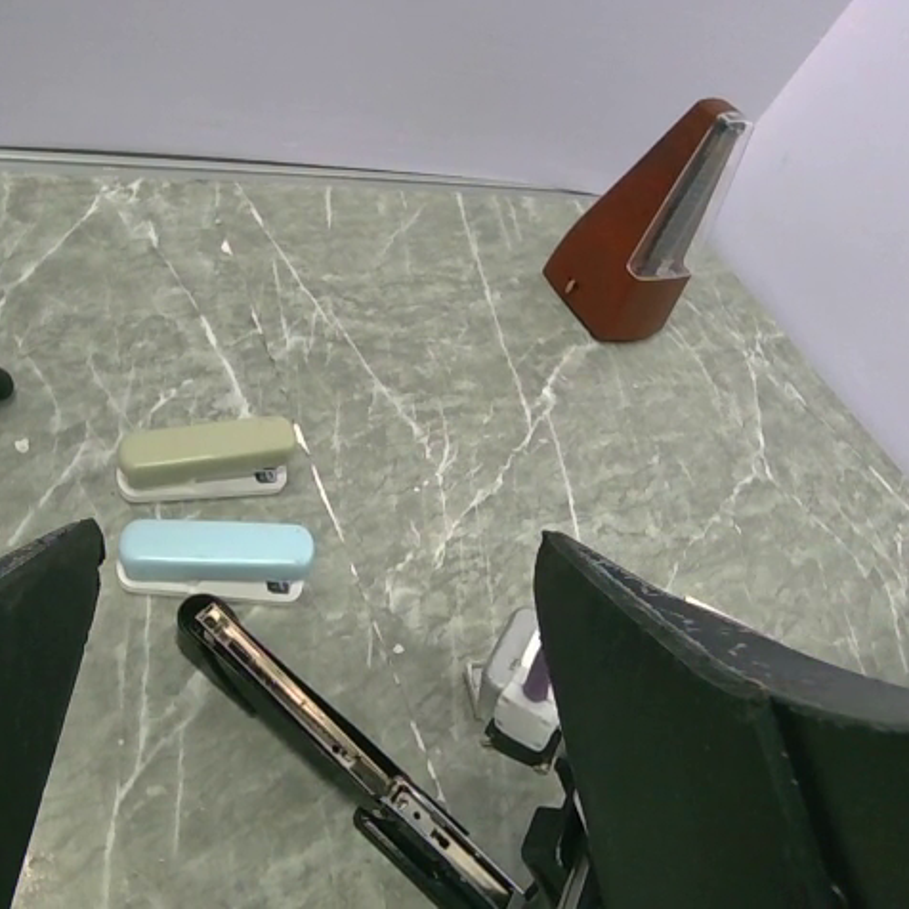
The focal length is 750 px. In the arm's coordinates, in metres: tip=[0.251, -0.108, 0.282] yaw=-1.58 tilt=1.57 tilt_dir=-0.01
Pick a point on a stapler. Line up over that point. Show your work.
Stapler: at (310, 709)
Where the gripper would land: (157, 843)
Error right in the image ≈ 0.064 m
Error up in the image ≈ 0.063 m
Image right, in the arm's axes = (cos(yaw), sin(yaw)) = (cos(-1.58), sin(-1.58)) = (-0.009, -1.000)
Image up, in the arm's axes = (-sin(yaw), cos(yaw)) = (1.000, -0.009)
Move = error right × image right + error up × image up = 0.064 × (-0.009, -1.000) + 0.063 × (1.000, -0.009) = (0.062, -0.065) m
New position = tip + move = (0.251, -0.108) + (0.062, -0.065) = (0.313, -0.173) m
Length of the move = √(0.062² + (-0.065)²) = 0.090 m
Lined up to begin with (within 0.02 m)? 0.090 ≥ 0.02, so no
